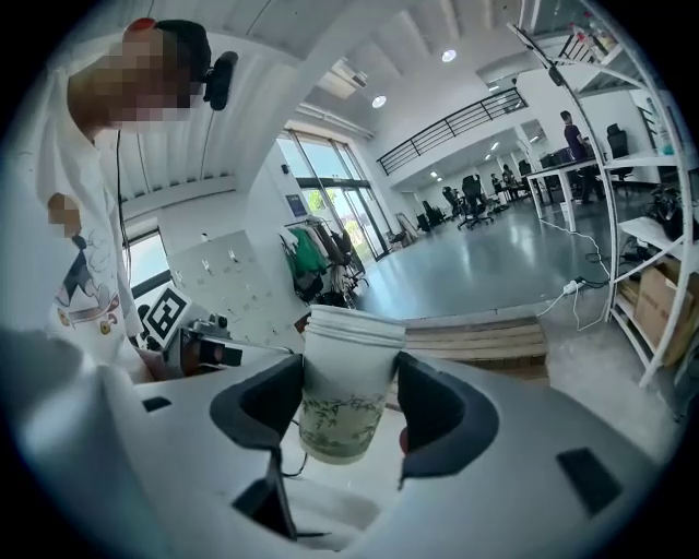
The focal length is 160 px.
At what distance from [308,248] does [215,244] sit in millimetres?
1241

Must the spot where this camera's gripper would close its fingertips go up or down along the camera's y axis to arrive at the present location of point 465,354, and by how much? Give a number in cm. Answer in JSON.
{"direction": "down", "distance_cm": 45.0}

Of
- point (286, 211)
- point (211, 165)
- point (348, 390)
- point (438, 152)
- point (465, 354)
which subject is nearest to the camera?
point (348, 390)

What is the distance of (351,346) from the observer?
8.7cm

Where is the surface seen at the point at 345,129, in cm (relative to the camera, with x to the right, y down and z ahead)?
(-10.8, -537.7, 477.9)

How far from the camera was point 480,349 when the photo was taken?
0.851 metres

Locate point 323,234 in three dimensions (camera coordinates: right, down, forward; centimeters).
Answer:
(-41.5, -72.8, 268.4)

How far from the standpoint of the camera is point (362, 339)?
0.087 meters

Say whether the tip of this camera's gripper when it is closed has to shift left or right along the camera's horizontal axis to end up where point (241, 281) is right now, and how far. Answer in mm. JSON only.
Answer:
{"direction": "left", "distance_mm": 1165}

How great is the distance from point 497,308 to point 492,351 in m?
0.339

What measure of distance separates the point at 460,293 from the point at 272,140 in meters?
2.679

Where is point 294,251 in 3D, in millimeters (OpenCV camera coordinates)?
(-819, -394, 2402)

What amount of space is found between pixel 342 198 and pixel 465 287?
4.113 m

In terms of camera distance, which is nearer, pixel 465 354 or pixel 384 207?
pixel 465 354

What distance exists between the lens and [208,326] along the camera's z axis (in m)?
0.167

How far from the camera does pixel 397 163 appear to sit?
5.837 meters

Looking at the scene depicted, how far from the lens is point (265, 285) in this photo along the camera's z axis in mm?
1825

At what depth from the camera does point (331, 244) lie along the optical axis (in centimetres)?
272.8

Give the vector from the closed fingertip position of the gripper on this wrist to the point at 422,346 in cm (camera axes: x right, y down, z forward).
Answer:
(58.1, 48.7, 106.6)

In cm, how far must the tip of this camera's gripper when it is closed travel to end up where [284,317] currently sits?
201.2

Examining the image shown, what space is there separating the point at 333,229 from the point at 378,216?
7.650 ft

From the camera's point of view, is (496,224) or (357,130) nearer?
(496,224)

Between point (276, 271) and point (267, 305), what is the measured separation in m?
0.735

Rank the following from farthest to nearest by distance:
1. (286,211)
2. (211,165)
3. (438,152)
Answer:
1. (438,152)
2. (286,211)
3. (211,165)

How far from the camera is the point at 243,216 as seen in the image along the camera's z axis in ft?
7.045

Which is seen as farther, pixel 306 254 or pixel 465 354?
pixel 306 254

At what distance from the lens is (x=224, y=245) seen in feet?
5.094
